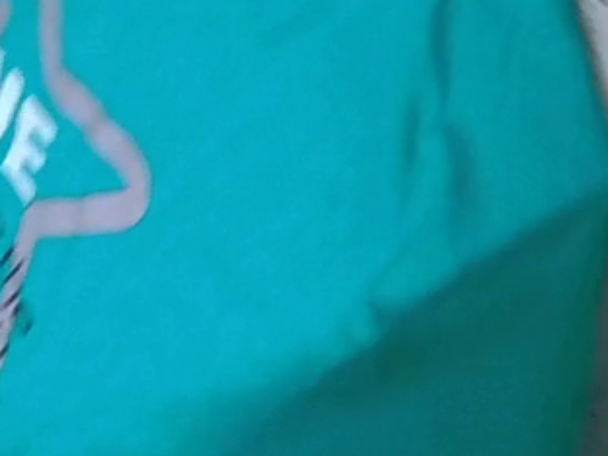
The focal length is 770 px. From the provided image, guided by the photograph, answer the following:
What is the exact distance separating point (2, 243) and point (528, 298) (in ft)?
0.723

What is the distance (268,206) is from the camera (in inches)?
8.23

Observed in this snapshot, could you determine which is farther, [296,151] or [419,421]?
[296,151]

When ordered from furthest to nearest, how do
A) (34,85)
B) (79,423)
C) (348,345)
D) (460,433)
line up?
1. (34,85)
2. (79,423)
3. (348,345)
4. (460,433)

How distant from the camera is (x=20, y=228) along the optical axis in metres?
0.297

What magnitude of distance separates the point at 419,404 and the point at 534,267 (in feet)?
0.133

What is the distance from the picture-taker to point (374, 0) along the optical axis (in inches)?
7.36

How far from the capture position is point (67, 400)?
27.2 cm

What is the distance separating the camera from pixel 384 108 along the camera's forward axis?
0.183 metres

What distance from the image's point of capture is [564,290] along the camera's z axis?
0.480 ft

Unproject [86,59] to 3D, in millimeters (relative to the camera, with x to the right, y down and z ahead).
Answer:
(-69, -53, 269)

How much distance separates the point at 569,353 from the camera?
14.5 centimetres

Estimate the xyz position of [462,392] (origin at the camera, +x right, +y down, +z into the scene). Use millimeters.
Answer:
(34, 35, 158)

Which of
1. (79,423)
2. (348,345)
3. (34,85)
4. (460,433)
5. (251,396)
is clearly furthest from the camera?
(34,85)

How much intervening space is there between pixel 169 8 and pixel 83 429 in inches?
5.43

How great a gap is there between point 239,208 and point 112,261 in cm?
6.2

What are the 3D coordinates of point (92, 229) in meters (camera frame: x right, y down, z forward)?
(-0.068, 0.002, 0.266)

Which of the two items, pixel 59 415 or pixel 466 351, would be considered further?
pixel 59 415

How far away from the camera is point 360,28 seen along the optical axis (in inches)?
7.46

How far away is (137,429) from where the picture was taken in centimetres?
24.5

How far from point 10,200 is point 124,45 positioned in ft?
0.275

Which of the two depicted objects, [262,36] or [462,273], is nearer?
[462,273]

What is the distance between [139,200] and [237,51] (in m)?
0.059
